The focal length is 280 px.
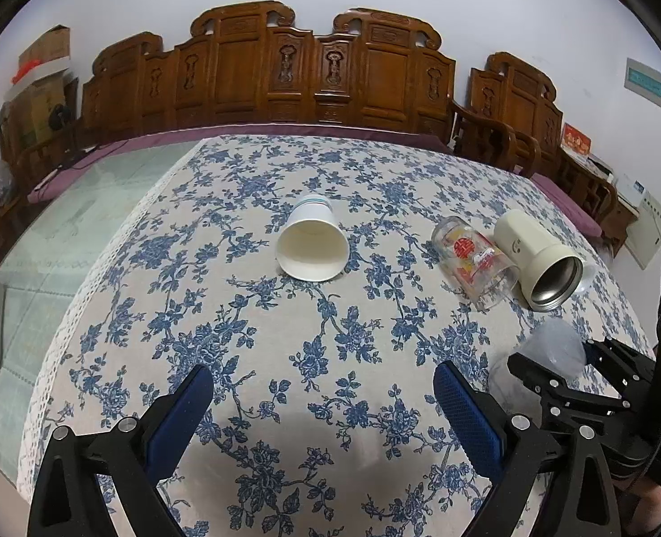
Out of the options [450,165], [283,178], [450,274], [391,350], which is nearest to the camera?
[391,350]

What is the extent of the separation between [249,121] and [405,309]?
49.35 inches

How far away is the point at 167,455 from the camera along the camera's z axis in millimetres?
60

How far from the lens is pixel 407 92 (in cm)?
110.5

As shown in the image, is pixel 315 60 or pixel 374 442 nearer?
pixel 374 442

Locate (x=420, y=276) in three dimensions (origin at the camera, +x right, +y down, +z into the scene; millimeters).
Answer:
(103, 8, 304)

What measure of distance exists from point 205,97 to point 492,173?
4.205ft

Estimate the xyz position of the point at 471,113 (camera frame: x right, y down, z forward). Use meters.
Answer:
(0.607, -0.680, 0.937)

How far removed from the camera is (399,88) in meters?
1.094

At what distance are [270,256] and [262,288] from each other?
0.049 m

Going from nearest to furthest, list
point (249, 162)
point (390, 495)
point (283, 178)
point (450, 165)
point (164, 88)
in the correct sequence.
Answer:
point (390, 495), point (283, 178), point (249, 162), point (450, 165), point (164, 88)

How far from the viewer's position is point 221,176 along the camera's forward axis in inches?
17.47

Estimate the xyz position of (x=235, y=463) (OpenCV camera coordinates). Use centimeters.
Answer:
(-6.6, 13.5, 14.8)

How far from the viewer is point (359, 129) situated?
1134 millimetres

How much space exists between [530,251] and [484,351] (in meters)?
0.143

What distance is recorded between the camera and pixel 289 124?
1117 mm

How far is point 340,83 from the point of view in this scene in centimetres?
108.7

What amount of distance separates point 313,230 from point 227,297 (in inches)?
4.12

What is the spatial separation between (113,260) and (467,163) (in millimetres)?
810

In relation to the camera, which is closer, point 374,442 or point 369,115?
point 374,442

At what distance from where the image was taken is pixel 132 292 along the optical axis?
0.244 meters

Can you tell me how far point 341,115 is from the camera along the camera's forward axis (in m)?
1.162

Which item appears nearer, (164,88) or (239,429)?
(239,429)
